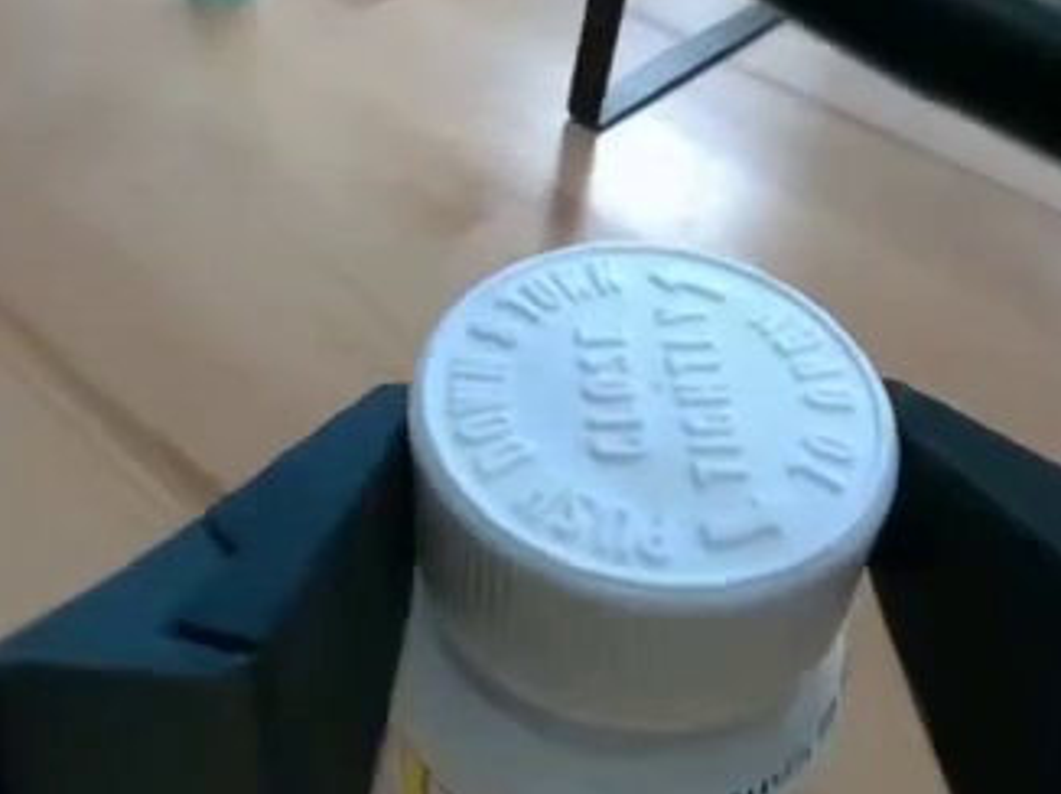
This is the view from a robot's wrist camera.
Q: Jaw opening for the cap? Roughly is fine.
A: That'd be about 4 cm.
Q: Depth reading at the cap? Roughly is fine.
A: The camera is 9 cm from the cap.
